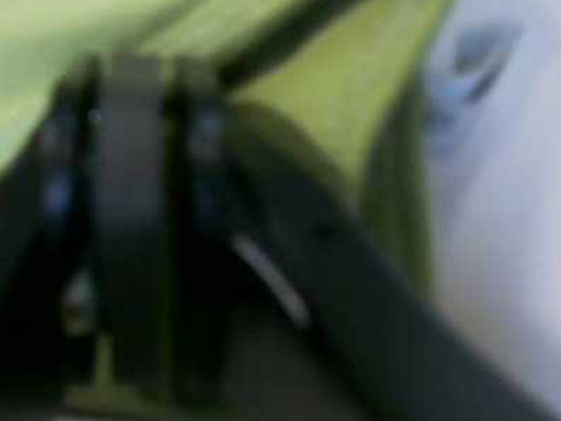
- Report the point-to-point distance between point (294, 245) and point (494, 285). Use centimetres.
- 4.6 cm.
- Can you tell how far point (70, 196) is from the camera in centimetres?
- 8.9 cm.
- Is point (396, 97) less than 20 cm away from where the picture was taken? Yes or no?
- Yes.
